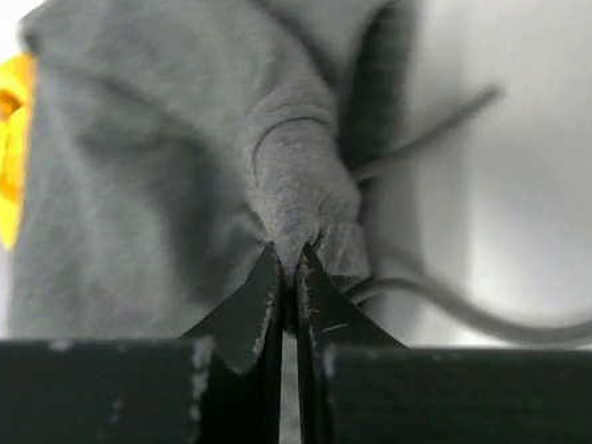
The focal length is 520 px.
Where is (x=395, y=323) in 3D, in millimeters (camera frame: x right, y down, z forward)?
(46, 47, 245)

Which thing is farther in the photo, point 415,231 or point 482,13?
point 415,231

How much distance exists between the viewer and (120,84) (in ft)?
0.73

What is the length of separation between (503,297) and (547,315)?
17 mm

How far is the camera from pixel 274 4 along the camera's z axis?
0.693ft

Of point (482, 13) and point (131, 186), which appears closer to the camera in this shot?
point (482, 13)

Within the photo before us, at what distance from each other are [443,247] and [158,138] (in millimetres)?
127

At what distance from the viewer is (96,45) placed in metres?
0.22

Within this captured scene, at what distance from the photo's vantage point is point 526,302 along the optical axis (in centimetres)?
19.2

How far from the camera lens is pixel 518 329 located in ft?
0.65

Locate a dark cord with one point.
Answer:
[434, 129]

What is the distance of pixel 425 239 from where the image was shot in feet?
0.71

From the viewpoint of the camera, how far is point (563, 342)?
185 mm

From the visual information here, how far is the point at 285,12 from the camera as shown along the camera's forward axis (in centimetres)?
20.9

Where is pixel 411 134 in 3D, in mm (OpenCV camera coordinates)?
(46, -35, 208)

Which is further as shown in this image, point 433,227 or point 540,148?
point 433,227

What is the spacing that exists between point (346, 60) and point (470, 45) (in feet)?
0.15

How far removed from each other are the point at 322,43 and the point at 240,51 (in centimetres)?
3.2
